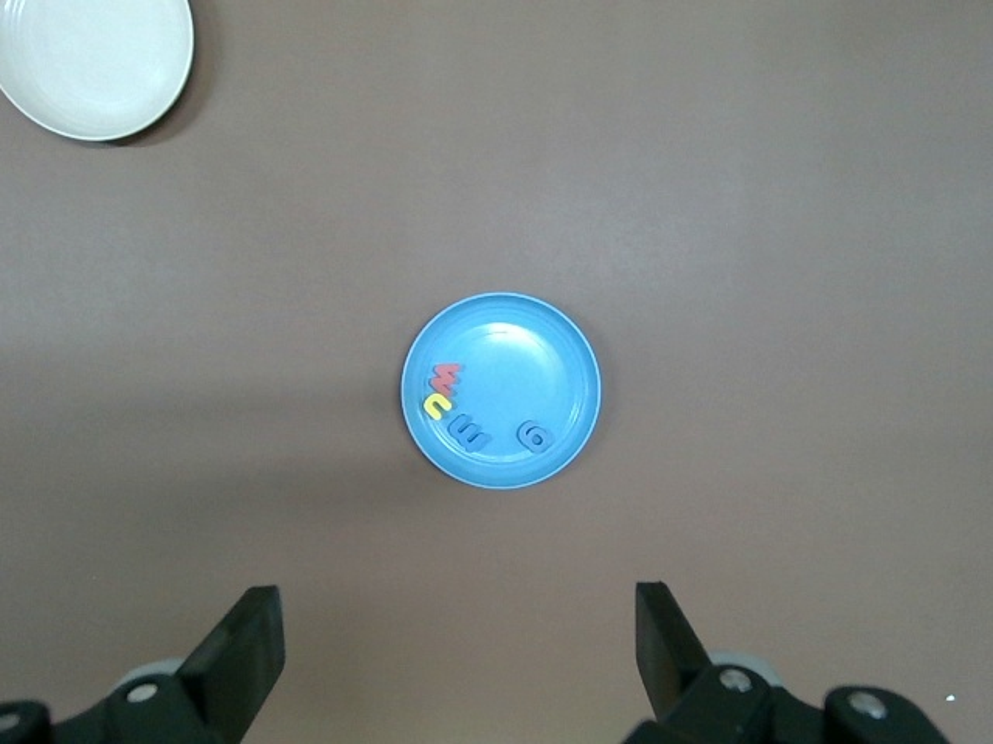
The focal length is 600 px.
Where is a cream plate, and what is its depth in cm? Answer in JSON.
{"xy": [95, 68], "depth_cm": 57.9}
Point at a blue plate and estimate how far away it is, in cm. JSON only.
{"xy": [501, 375], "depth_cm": 61.1}
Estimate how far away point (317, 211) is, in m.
0.598
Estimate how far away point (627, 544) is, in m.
0.637
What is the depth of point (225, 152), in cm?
59.1
